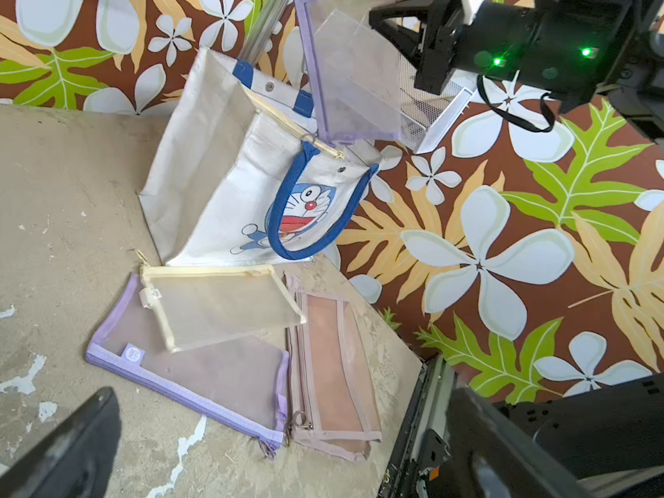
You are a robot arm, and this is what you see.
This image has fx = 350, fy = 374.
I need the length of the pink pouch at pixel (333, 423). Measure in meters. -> It's 0.209 meters long.
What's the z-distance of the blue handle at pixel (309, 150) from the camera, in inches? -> The depth is 15.6 inches.
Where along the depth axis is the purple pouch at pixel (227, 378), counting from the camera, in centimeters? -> I'd say 40.1 centimeters.
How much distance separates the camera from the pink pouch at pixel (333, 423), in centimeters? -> The depth is 40.9 centimeters.
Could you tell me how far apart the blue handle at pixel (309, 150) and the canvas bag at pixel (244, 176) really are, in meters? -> About 0.084 meters.
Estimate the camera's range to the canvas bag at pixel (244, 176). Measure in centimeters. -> It's roughly 41.7 centimeters from the lens.
